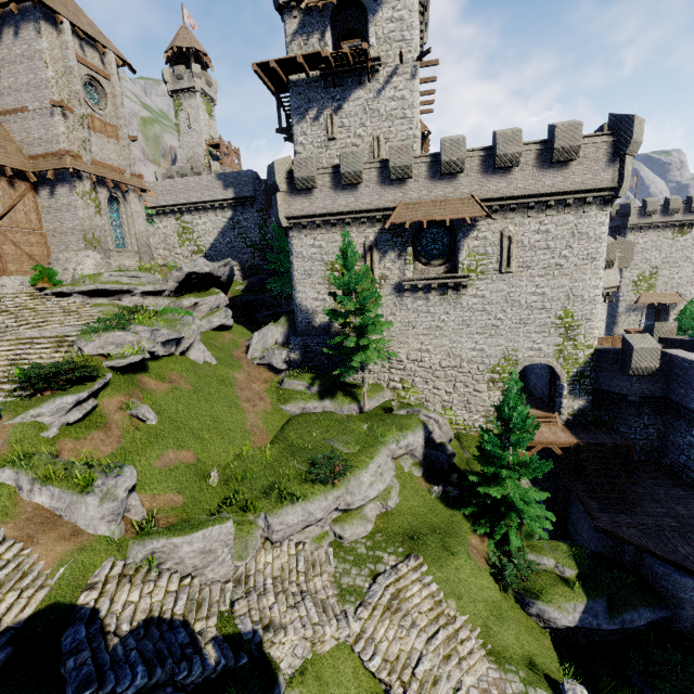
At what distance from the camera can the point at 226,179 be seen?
36531mm

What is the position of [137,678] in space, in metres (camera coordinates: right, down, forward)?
(-4.62, 7.30, 7.64)

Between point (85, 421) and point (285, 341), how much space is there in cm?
1343

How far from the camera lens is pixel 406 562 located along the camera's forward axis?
14094 mm

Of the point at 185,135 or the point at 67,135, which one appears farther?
the point at 185,135

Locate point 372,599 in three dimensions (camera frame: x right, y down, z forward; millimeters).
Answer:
(927, 9173, 12625)

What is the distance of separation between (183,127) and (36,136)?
148 ft

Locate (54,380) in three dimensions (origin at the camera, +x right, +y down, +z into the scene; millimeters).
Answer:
(-11435, 1294, 13578)

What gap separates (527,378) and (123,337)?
1162 inches

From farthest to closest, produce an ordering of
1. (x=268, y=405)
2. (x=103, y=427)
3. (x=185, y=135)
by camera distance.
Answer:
(x=185, y=135)
(x=268, y=405)
(x=103, y=427)

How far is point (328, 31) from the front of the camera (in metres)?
25.3

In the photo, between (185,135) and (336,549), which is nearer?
(336,549)

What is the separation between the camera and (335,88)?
85.8 ft

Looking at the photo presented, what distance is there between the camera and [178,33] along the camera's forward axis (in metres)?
57.1

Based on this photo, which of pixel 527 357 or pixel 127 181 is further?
pixel 127 181

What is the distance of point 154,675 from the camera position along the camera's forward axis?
7.87m

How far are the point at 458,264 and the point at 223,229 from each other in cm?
2739

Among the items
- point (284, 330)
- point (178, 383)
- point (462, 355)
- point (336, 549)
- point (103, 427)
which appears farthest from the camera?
point (284, 330)

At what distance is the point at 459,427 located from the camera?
76.8 ft

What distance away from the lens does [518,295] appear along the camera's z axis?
2184 centimetres

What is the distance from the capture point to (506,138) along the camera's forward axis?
63.6 feet

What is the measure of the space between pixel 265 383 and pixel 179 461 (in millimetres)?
9191

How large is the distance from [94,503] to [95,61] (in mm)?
29597
